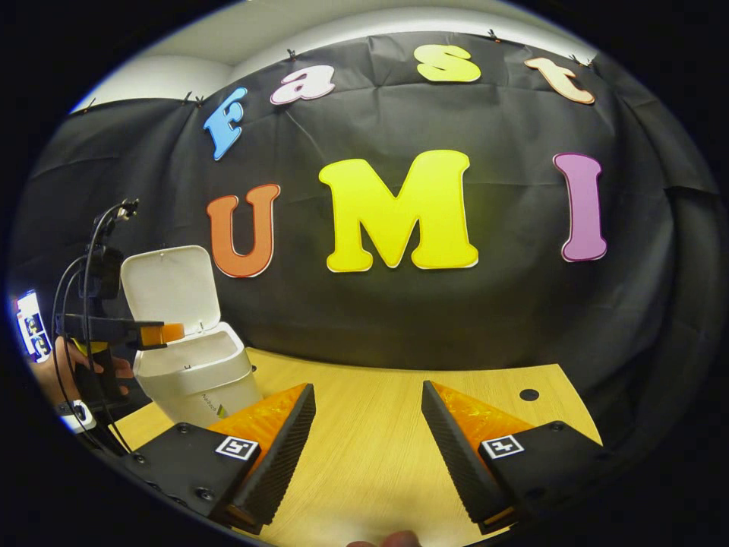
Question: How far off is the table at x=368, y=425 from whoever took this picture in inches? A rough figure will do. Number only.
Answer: 17

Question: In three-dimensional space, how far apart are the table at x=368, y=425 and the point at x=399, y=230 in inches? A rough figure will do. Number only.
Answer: 20

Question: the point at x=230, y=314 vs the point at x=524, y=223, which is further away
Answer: point at x=230, y=314

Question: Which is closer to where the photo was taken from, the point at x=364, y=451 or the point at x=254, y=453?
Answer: point at x=254, y=453

